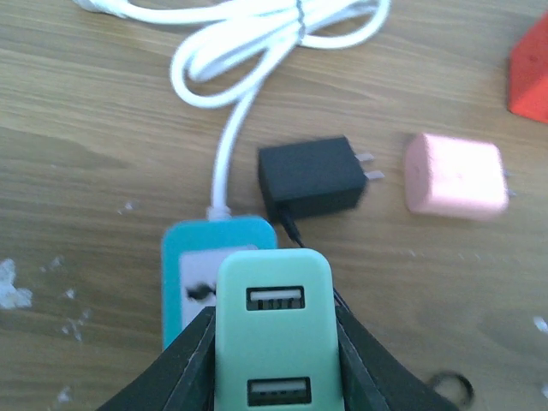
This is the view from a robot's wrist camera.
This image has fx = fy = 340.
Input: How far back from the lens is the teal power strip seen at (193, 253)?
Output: approx. 14.1 cm
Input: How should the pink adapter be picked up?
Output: Grip it by its pink body and avoid bending the metal prongs.
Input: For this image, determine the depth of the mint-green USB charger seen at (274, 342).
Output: approx. 7.2 cm
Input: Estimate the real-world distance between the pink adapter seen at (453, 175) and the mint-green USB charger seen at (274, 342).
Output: approx. 14.4 cm
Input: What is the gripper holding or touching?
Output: A mint-green adapter with two USB ports
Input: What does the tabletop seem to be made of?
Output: Wood or wood-look material
